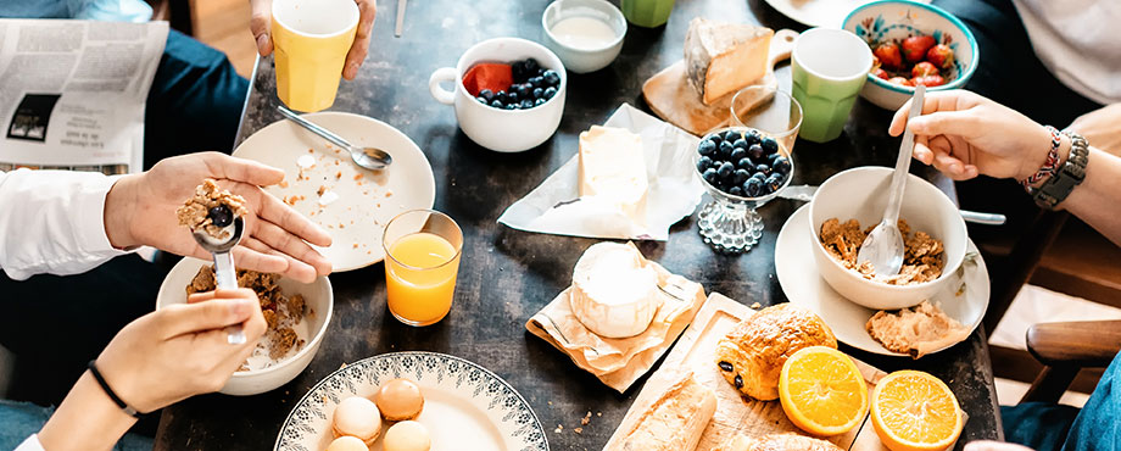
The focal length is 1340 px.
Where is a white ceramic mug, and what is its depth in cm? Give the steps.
Position in the image: (495, 118)
Edges: (436, 70), (559, 123)
Size in the image = sqrt((559 - 436)^2 + (123 - 70)^2) = 134 px
Physical size: about 13.6 cm
Depth = focal length * physical size / size in the image = 1340 * 13.6 / 134 = 136.0 cm
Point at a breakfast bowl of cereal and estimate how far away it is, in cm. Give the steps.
Position in the image: (280, 315)
Edges: (169, 272), (318, 350)
Size in the image = sqrt((318 - 169)^2 + (350 - 272)^2) = 168 px
Physical size: about 14.9 cm
Depth = focal length * physical size / size in the image = 1340 * 14.9 / 168 = 118.8 cm
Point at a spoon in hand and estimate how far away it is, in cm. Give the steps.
Position in the image: (888, 226)
Edges: (876, 274), (920, 84)
Size in the image = sqrt((920 - 876)^2 + (274 - 84)^2) = 195 px
Physical size: about 18.5 cm
Depth = focal length * physical size / size in the image = 1340 * 18.5 / 195 = 127.1 cm
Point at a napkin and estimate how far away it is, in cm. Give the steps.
Position in the image: (608, 216)
Edges: (508, 226), (691, 160)
Size in the image = sqrt((691 - 508)^2 + (226 - 160)^2) = 195 px
Physical size: about 19.6 cm
Depth = focal length * physical size / size in the image = 1340 * 19.6 / 195 = 134.7 cm
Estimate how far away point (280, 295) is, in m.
1.220
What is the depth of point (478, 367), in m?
1.178
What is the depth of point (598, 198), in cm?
132.0
